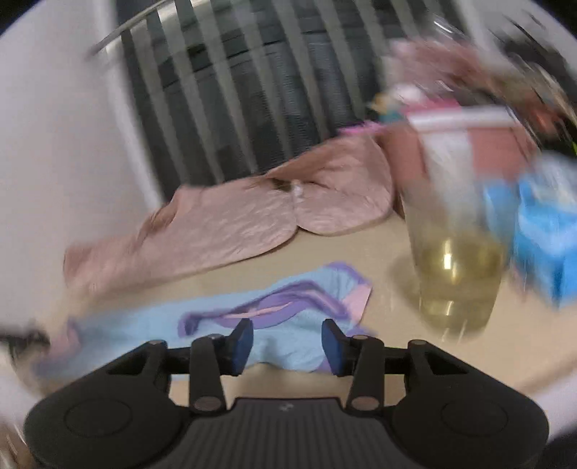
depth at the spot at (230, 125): 85.4 centimetres
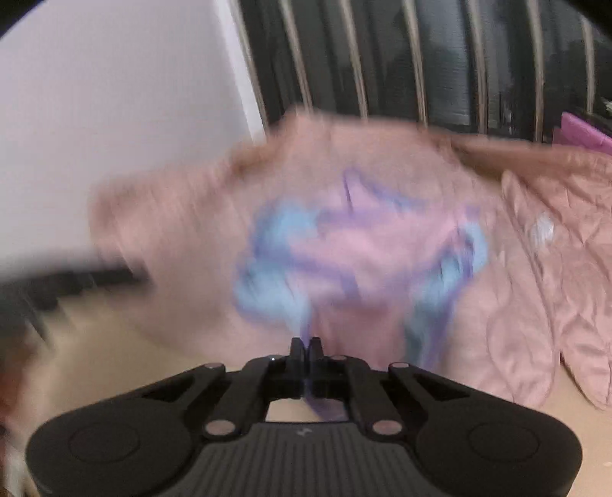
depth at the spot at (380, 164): 46.2 centimetres
